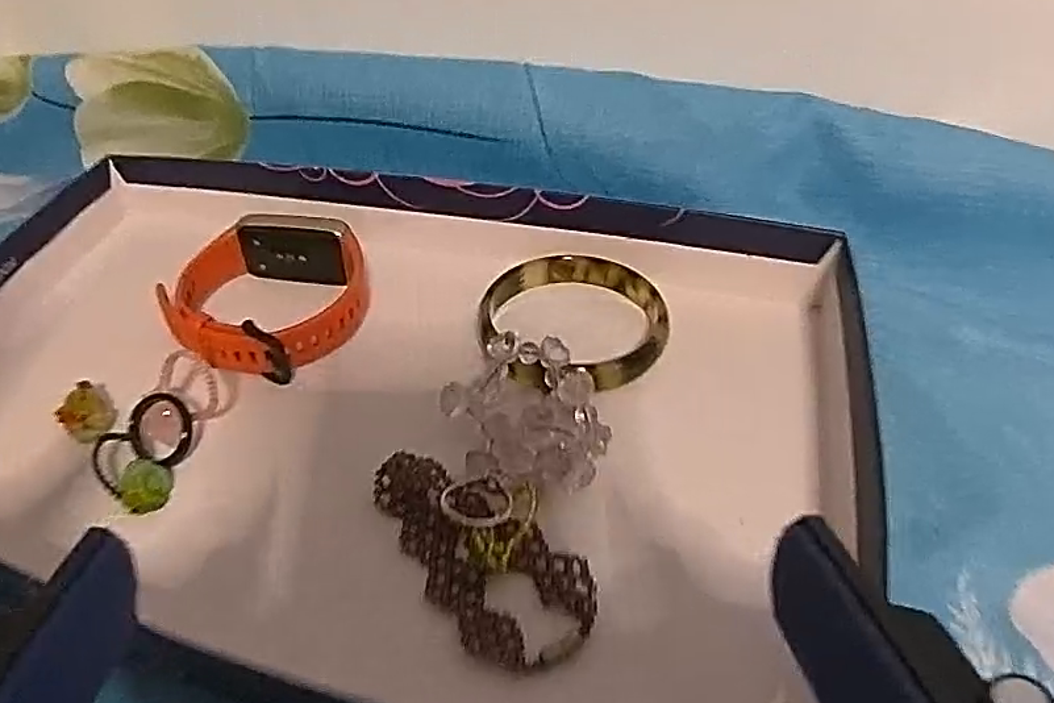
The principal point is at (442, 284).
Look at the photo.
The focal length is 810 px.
how far is the orange watch from the camera along each axis (x right, y down, z forward)? give three numbers in millimetres.
Answer: [-63, -23, 282]
The camera defines the axes x right, y down, z forward. What's the position of the green stone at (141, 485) relative to it in millimetres?
Answer: [-85, 48, 208]
